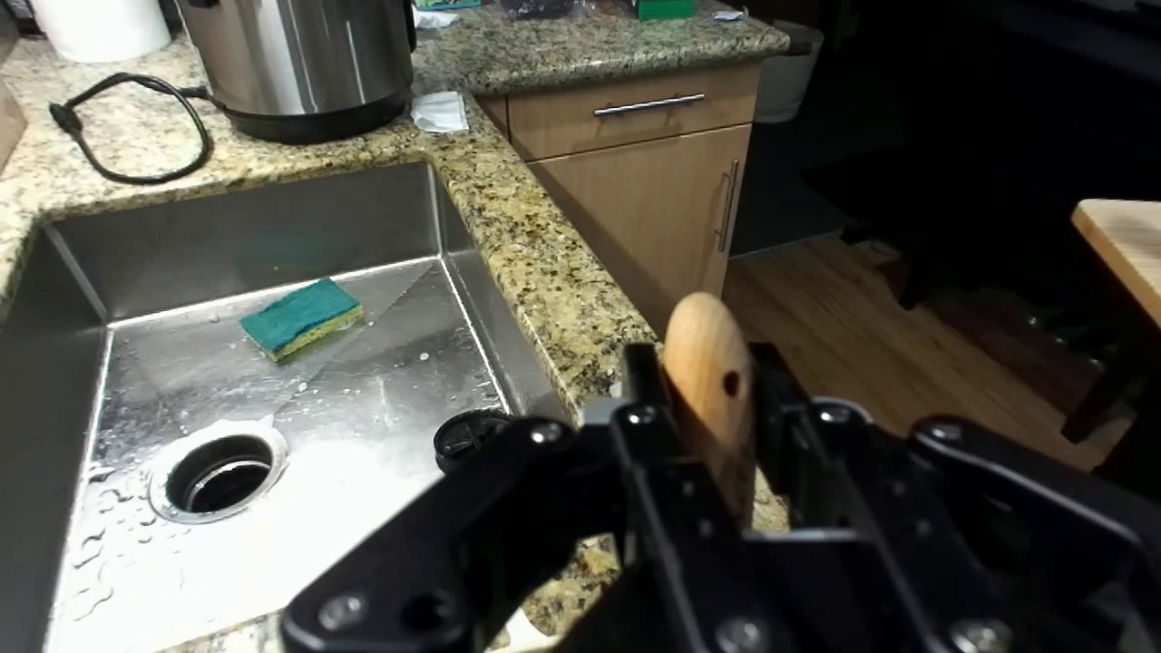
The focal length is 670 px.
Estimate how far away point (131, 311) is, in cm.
75.3
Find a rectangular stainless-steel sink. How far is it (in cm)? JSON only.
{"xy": [345, 222], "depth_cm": 78.6}
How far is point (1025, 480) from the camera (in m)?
0.106
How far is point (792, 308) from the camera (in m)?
1.934
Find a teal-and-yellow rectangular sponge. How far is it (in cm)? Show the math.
Position in the image: (304, 316)
Opposite edges: (254, 341), (349, 294)
Size in pixels = sqrt((349 - 254)**2 + (341 - 294)**2) = 106 px
Physical size ~ 11.2 cm
Distance = focal length * physical size / size in pixels = 670 * 11.2 / 106 = 70.8 cm
